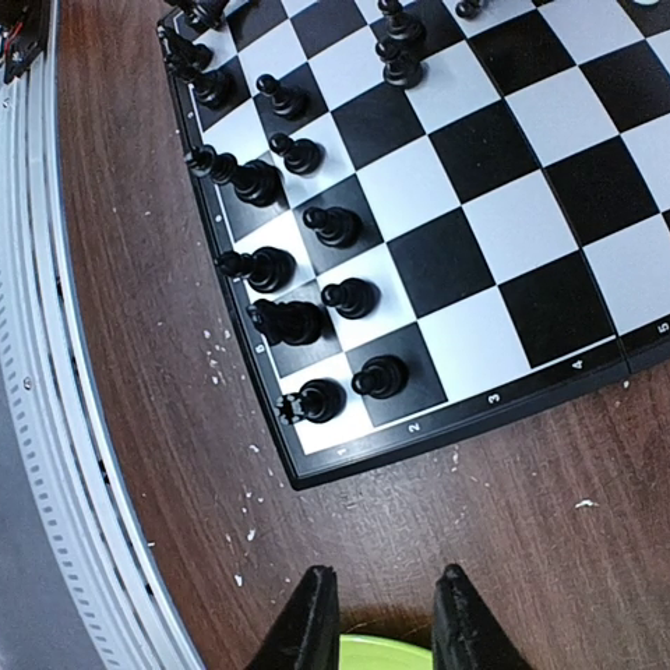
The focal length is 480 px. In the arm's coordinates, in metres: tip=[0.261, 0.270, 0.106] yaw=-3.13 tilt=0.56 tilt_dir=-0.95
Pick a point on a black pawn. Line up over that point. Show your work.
Black pawn: at (303, 154)
Going straight down, the gripper lands at: (465, 474)
Error right in the image ≈ -0.056 m
Error up in the image ≈ 0.130 m
Image right, in the arm's axes = (cos(yaw), sin(yaw)) = (cos(-3.13), sin(-3.13)) = (-1.000, -0.012)
Image up, in the arm's axes = (-sin(yaw), cos(yaw)) = (0.012, -1.000)
Move = error right × image right + error up × image up = -0.056 × (-1.000, -0.012) + 0.130 × (0.012, -1.000) = (0.058, -0.129) m
Goal = tip + move = (0.261, 0.270) + (0.058, -0.129) = (0.319, 0.141) m
Distance to move = √(0.058² + (-0.129)²) = 0.141 m
Lined up before the move (within 0.02 m)? 0.141 ≥ 0.02, so no
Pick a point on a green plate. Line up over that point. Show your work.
Green plate: at (362, 652)
Going straight down, the gripper lands at: (465, 474)
Error right in the image ≈ -0.045 m
Error up in the image ≈ -0.094 m
Image right, in the arm's axes = (cos(yaw), sin(yaw)) = (cos(-3.13), sin(-3.13)) = (-1.000, -0.012)
Image up, in the arm's axes = (-sin(yaw), cos(yaw)) = (0.012, -1.000)
Move = error right × image right + error up × image up = -0.045 × (-1.000, -0.012) + (-0.094) × (0.012, -1.000) = (0.044, 0.095) m
Goal = tip + move = (0.261, 0.270) + (0.044, 0.095) = (0.305, 0.365) m
Distance to move = √(0.044² + 0.095²) = 0.105 m
Lined up before the move (within 0.02 m)? 0.105 ≥ 0.02, so no
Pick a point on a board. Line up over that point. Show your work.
Board: at (554, 196)
Going straight down, the gripper lands at: (465, 474)
Error right in the image ≈ 0.038 m
Error up in the image ≈ 0.103 m
Image right, in the arm's axes = (cos(yaw), sin(yaw)) = (cos(-3.13), sin(-3.13)) = (-1.000, -0.012)
Image up, in the arm's axes = (-sin(yaw), cos(yaw)) = (0.012, -1.000)
Move = error right × image right + error up × image up = 0.038 × (-1.000, -0.012) + 0.103 × (0.012, -1.000) = (-0.037, -0.103) m
Goal = tip + move = (0.261, 0.270) + (-0.037, -0.103) = (0.224, 0.167) m
Distance to move = √((-0.037)² + (-0.103)²) = 0.109 m
Lined up before the move (within 0.02 m)? 0.109 ≥ 0.02, so no
